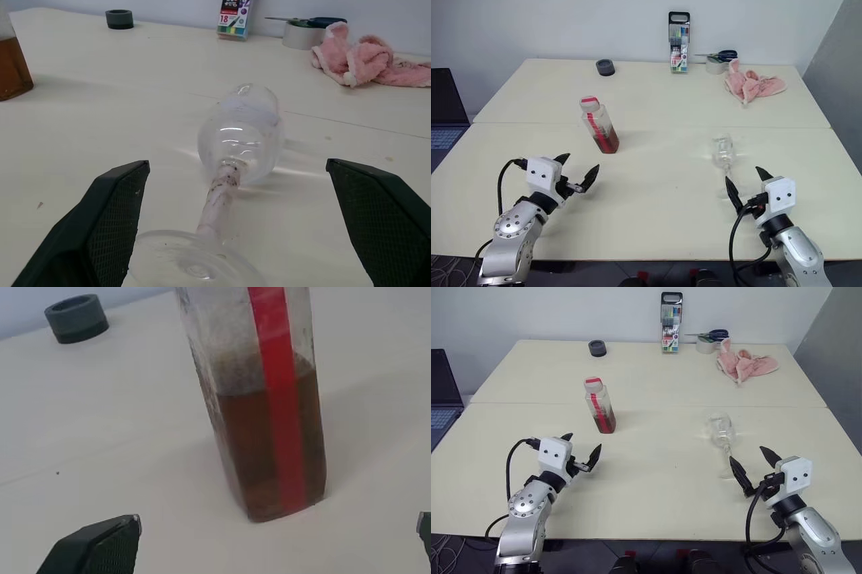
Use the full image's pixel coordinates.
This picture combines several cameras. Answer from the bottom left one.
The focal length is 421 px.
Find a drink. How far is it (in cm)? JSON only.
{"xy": [259, 446], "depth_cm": 18.4}
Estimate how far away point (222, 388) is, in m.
0.17
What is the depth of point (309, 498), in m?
0.21
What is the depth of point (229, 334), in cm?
15.7
